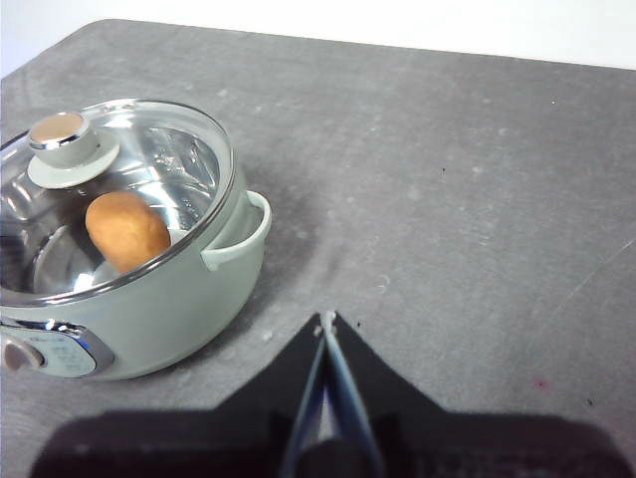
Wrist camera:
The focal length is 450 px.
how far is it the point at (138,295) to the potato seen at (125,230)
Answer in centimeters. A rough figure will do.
9cm.

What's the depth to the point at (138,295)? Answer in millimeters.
319mm.

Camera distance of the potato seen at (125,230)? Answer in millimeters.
386mm.

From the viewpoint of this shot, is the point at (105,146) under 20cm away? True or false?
False.

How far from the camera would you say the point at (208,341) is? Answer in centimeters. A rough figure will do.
40cm.

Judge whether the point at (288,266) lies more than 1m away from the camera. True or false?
False.

